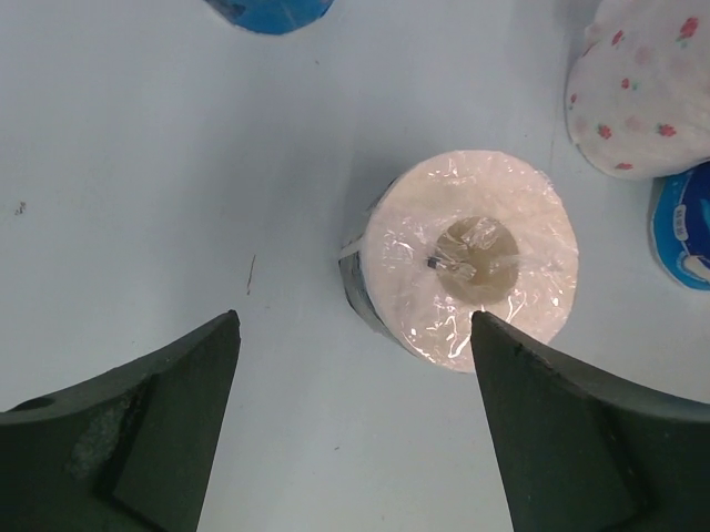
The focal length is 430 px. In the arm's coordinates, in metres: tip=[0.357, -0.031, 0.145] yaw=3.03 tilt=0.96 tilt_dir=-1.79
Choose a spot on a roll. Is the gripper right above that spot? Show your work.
Roll: pixel (469, 233)
Where the gripper would land: (325, 312)
Gap right in the picture ≈ 0.054 m
Gap up in the picture ≈ 0.035 m
Picture right, in the arm's axes = (cos(yaw), sin(yaw)) = (cos(3.03), sin(3.03)) = (-0.994, 0.111)
Picture up, in the arm's axes = (-sin(yaw), cos(yaw)) = (-0.111, -0.994)
Move = gap right * picture right + gap up * picture up = 0.054 * (-0.994, 0.111) + 0.035 * (-0.111, -0.994) = (-0.058, -0.029) m
New position = tip + move = (0.357, -0.031) + (-0.058, -0.029) = (0.299, -0.060) m
Length of the move = sqrt((-0.058)^2 + (-0.029)^2) = 0.065 m
Lined up (within 0.02 m)? 0.065 >= 0.02, so no
